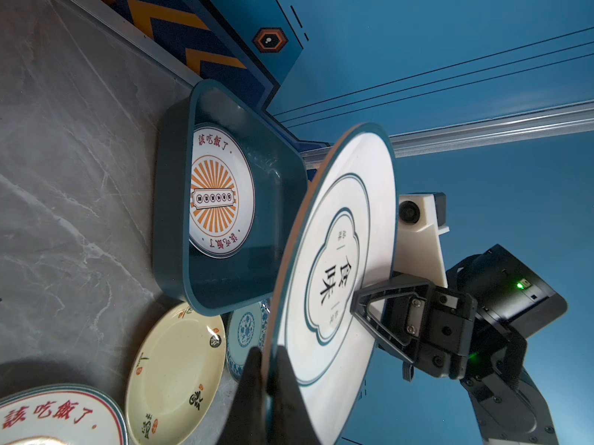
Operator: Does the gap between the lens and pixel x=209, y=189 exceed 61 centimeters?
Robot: Nope
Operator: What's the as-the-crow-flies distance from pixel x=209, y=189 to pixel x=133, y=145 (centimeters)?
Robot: Roughly 11.2 centimeters
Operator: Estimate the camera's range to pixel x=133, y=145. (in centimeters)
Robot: Roughly 25.1 centimeters
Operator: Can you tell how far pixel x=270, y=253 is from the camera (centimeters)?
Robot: Roughly 52.5 centimeters
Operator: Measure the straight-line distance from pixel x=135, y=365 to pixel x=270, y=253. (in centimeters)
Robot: Roughly 31.6 centimeters
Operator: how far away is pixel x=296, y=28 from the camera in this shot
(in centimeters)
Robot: Roughly 31.2 centimeters
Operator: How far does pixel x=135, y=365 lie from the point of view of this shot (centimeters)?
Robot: Roughly 23.5 centimeters
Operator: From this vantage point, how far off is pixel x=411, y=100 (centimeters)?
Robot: Roughly 51.5 centimeters
